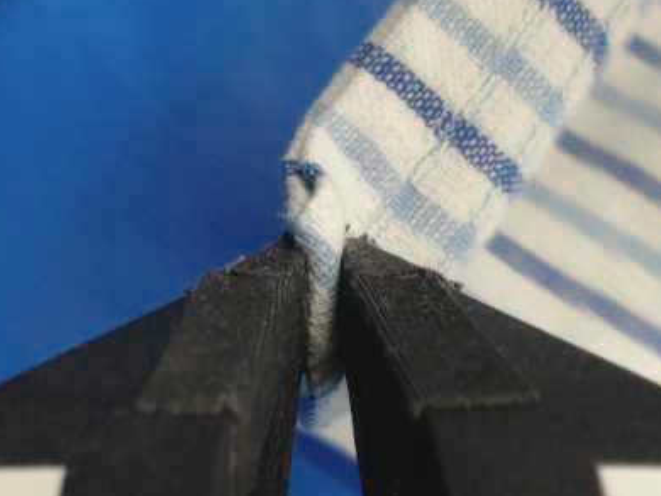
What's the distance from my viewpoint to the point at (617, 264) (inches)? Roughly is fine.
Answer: approx. 8 inches
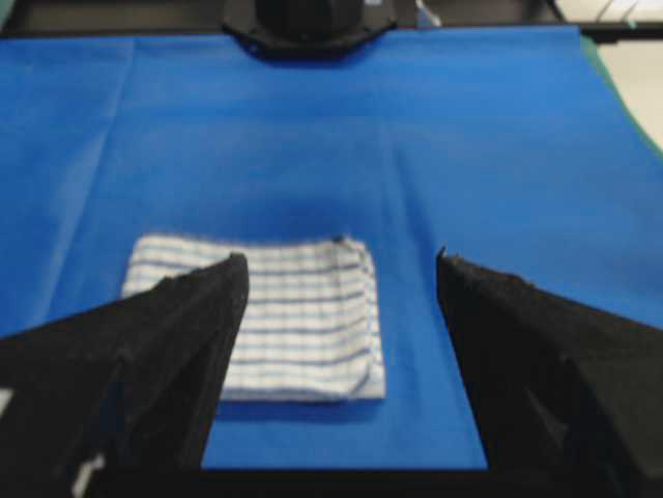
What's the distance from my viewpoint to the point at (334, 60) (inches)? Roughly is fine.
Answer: approx. 29 inches
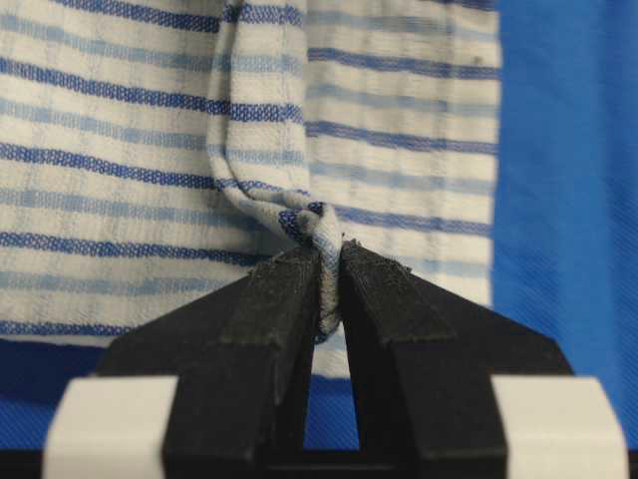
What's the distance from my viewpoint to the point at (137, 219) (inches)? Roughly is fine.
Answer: approx. 7 inches
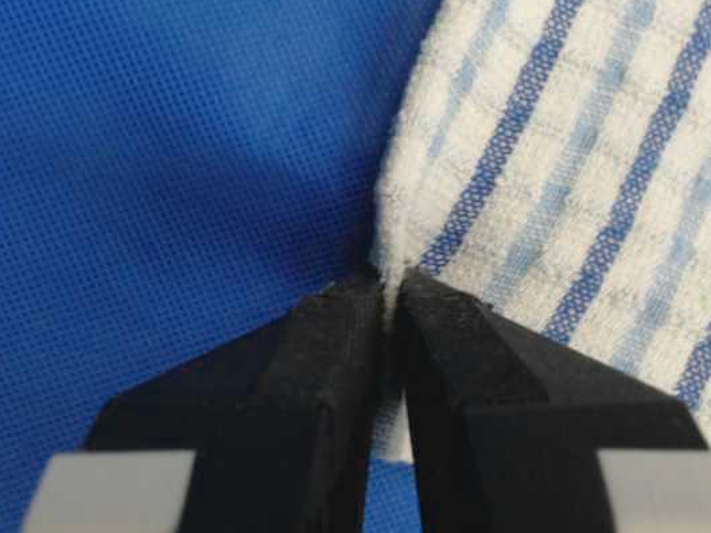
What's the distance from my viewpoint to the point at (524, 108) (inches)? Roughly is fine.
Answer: approx. 7 inches
